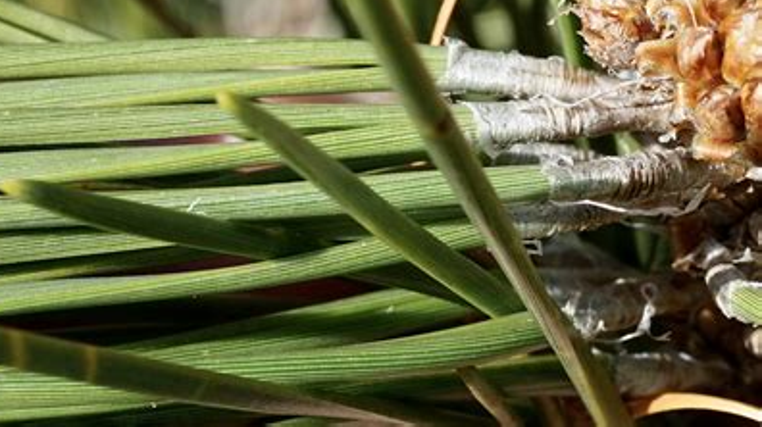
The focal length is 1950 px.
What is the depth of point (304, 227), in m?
0.128
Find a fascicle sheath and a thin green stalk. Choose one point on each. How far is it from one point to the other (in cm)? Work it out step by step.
Fascicle sheath: pixel (562, 120), depth ≈ 13.0 cm
Thin green stalk: pixel (158, 220), depth ≈ 11.2 cm
Gap across the image ≈ 2.6 cm
Depth gap = 13.0 − 11.2 = 1.8 cm
Total distance = √(gap across the image² + depth gap²) = √(2.6² + 1.8²) = 3.2 cm
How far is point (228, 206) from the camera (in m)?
0.123
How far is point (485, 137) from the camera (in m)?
0.128
